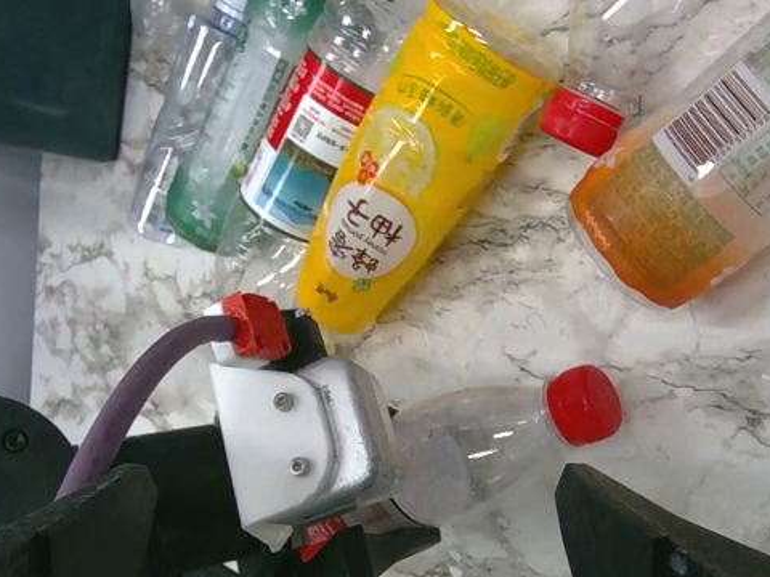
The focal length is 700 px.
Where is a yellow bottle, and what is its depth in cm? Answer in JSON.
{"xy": [474, 76], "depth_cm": 28.7}
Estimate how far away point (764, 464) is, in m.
0.271
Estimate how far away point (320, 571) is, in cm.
27.0
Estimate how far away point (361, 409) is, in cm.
19.4
